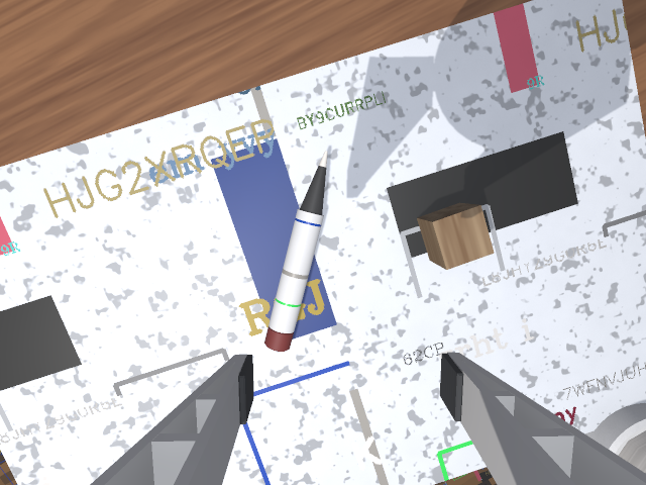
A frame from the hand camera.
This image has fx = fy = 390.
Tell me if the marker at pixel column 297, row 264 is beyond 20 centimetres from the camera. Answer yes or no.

Yes.

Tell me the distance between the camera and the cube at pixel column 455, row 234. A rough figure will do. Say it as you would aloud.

Twenty-four centimetres.

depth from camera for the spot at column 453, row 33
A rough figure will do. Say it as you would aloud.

Twenty-six centimetres.

